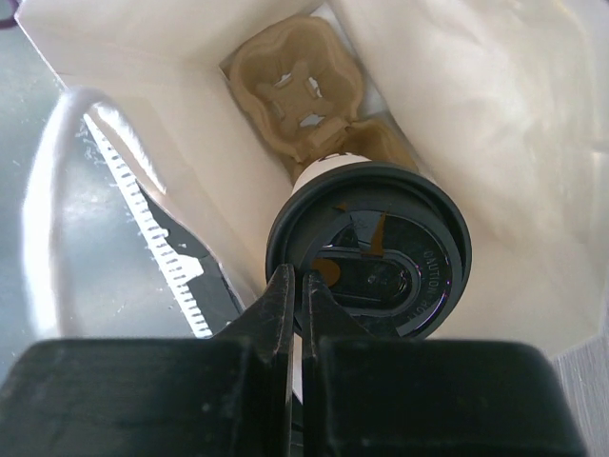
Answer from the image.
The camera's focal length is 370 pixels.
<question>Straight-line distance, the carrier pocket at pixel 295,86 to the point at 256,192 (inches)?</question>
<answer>Around 5.9 in.</answer>
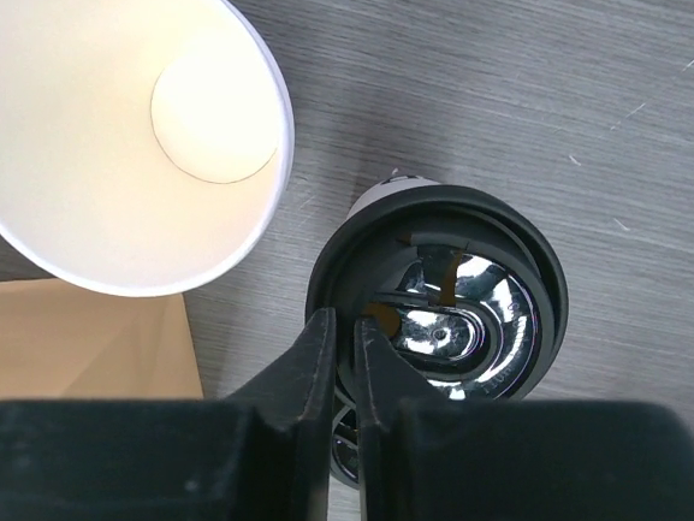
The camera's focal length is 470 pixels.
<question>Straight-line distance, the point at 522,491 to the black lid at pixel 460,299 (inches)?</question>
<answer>Around 4.6 in.</answer>
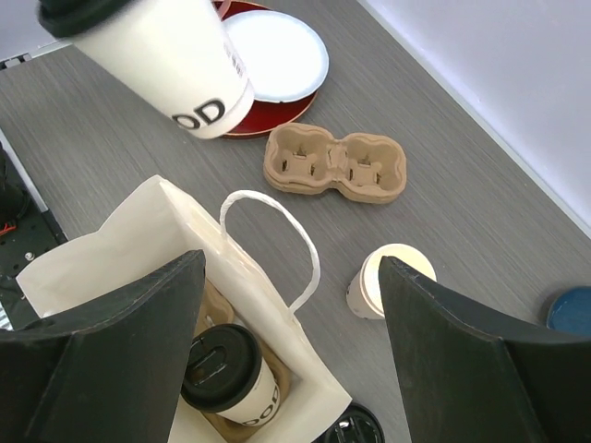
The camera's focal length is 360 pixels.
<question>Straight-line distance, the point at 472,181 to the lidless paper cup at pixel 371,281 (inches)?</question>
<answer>Around 13.7 in.</answer>
